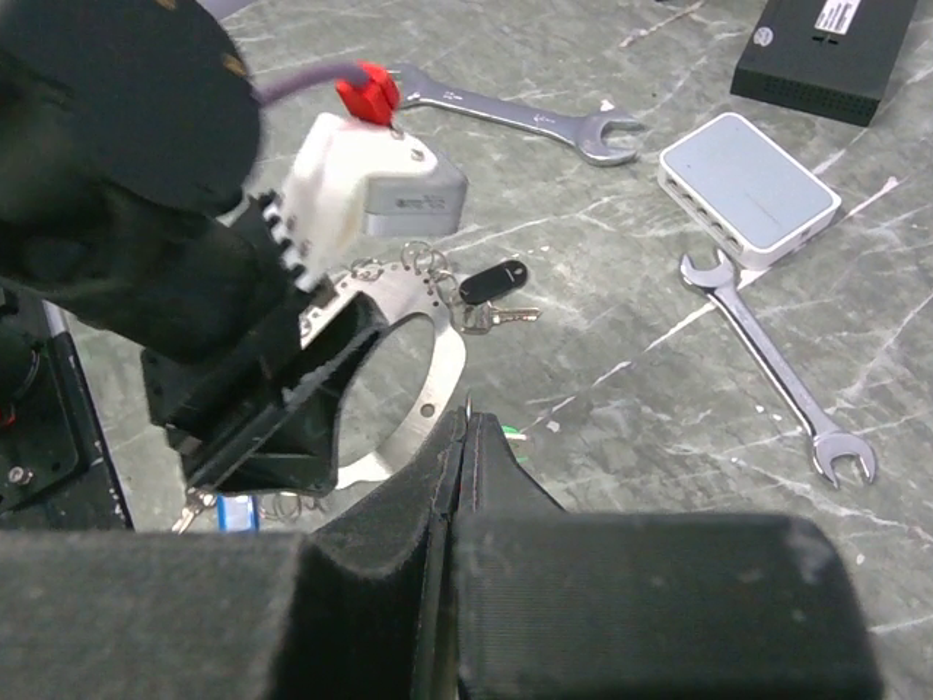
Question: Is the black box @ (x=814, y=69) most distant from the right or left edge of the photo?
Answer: left

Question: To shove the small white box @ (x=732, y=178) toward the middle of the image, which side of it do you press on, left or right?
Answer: right

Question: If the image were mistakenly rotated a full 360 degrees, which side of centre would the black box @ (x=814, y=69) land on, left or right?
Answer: right

